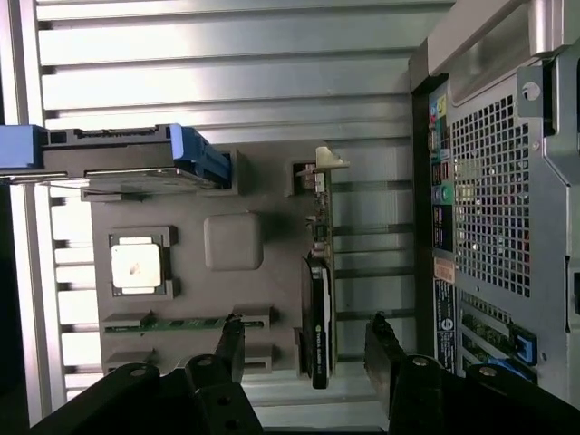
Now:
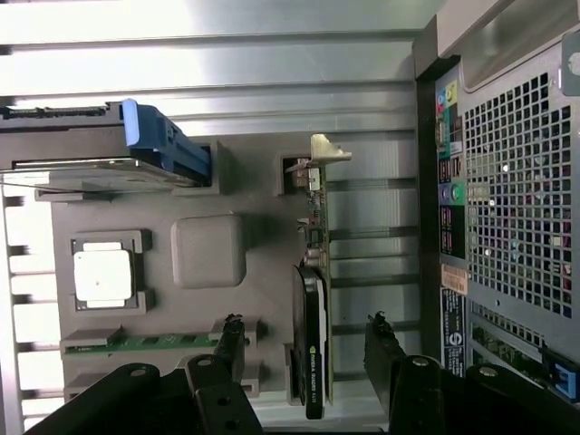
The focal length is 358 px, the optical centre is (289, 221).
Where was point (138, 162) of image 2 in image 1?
[178, 171]
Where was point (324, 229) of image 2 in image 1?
[329, 225]
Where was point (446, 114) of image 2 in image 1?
[437, 124]
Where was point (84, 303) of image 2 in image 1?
[120, 289]
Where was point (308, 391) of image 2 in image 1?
[314, 365]
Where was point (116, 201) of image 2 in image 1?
[146, 201]
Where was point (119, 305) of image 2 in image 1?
[149, 292]
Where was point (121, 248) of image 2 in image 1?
[152, 242]
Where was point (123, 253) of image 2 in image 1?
[154, 246]
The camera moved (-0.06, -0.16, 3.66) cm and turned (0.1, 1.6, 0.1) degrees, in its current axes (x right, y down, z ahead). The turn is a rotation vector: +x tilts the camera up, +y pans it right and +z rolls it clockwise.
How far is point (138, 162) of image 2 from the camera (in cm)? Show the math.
In image 1: (178, 171)
Lens distortion: small
With the camera's turn undone = (178, 171) rotated by (-0.1, -1.6, -0.1) degrees = (167, 171)
Parallax in x = 167 − 138 = 29 px
Pixels from centre = 167 − 289 = -122 px
Depth = (focal length × move right − pixels from centre × move ahead) ÷ parallax = (358 × (-0.06) − (-122) × 3.66) ÷ 29 = (-21.48 − (-446.52)) ÷ 29 = 425.04 ÷ 29 = 14.7 cm
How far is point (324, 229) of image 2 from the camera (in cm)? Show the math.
In image 1: (329, 225)
Lens distortion: small
With the camera's turn undone = (329, 225) rotated by (-0.1, -1.6, -0.1) degrees = (319, 226)
Parallax in x = 319 − 324 = -5 px, too small to triangulate
Estimated depth ≈ 20.9 cm
